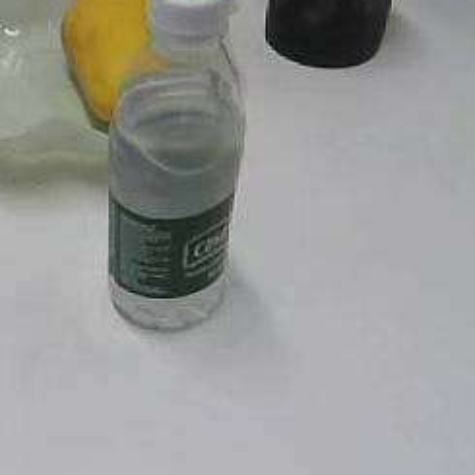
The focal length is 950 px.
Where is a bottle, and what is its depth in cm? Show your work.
Pixel: (179, 121)
Edge pixels: (112, 137), (241, 153)
Span in pixels = sqrt((241 - 112)^2 + (153 - 137)^2) = 130 px
True span ≈ 5.4 cm
Distance = focal length * true span / span in pixels = 950 * 5.4 / 130 = 39.5 cm
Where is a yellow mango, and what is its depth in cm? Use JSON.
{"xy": [105, 18], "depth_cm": 55.5}
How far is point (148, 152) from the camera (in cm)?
38.6
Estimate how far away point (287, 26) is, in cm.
61.0
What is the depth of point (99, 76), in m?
0.541
